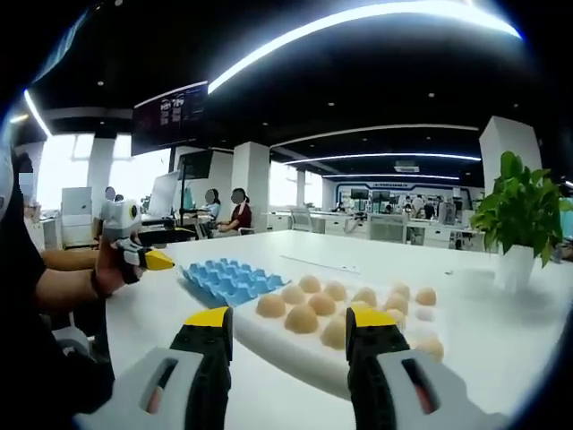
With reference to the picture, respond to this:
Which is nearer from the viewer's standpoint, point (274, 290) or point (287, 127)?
point (274, 290)

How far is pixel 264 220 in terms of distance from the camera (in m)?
4.26

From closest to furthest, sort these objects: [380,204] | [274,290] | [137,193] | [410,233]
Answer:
[274,290], [410,233], [137,193], [380,204]

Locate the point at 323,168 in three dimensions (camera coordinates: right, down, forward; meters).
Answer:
(1.069, -1.657, 5.658)

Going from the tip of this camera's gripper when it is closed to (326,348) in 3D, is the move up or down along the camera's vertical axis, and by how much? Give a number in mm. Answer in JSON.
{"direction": "down", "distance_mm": 81}

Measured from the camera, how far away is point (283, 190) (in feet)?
18.70

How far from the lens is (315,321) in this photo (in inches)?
8.24

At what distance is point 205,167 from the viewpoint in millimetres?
1941

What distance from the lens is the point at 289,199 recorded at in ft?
18.87

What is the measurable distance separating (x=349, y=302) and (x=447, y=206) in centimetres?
335.7

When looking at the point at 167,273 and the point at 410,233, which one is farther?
the point at 410,233

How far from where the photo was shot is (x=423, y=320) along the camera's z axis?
0.627 feet

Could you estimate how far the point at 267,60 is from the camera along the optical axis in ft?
5.54

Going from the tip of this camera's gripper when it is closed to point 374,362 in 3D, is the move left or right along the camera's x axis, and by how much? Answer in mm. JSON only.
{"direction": "right", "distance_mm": 24}

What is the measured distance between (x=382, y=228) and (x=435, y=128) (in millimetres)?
2793

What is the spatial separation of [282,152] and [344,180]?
214.5cm

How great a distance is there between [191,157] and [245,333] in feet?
7.30

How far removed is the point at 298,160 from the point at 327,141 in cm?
132.4

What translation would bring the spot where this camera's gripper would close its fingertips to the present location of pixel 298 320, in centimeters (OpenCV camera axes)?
(0.0, 6.4, 7.9)

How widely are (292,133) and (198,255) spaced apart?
13.117 ft

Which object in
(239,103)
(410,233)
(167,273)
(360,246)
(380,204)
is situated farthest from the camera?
(380,204)

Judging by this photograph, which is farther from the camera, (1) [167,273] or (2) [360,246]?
(2) [360,246]

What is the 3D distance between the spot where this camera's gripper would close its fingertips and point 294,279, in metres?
0.34

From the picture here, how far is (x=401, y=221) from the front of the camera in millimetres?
1805

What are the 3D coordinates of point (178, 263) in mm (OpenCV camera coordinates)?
(-346, 131, 507)

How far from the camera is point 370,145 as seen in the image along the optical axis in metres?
4.22

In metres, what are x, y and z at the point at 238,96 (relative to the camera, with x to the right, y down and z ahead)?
(-0.818, -2.029, 2.475)
